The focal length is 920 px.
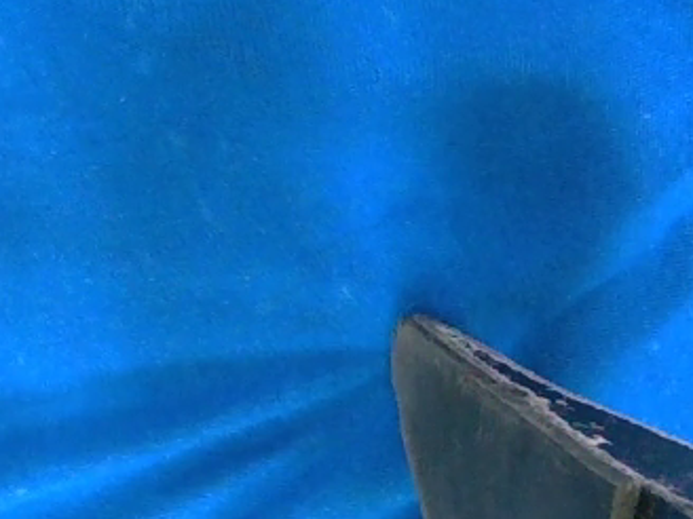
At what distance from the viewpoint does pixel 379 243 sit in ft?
0.52

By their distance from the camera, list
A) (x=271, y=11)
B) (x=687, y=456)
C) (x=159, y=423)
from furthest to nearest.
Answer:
(x=159, y=423), (x=271, y=11), (x=687, y=456)

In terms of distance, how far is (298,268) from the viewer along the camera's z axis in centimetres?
15.9

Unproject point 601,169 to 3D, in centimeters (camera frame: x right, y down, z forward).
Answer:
(3.8, -1.4, 15.1)

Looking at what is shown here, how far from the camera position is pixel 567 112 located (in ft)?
0.48

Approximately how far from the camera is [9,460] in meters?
0.17

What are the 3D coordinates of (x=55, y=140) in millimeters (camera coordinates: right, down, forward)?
(-51, -21, 154)

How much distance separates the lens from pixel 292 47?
147 mm

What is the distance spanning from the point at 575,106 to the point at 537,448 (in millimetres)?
62

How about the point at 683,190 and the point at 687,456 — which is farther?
the point at 683,190

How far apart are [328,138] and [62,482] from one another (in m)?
0.09

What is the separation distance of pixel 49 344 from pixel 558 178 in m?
0.09

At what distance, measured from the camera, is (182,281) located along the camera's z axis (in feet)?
0.53

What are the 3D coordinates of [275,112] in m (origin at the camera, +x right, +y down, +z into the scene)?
(-0.012, -0.024, 0.151)

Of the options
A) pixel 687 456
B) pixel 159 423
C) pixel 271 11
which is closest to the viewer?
pixel 687 456

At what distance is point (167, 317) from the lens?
16.2 cm

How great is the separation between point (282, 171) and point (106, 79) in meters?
0.03

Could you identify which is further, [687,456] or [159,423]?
[159,423]

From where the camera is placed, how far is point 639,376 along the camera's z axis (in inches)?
6.39

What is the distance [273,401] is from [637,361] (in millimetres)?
60

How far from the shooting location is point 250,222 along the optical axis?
6.18 inches
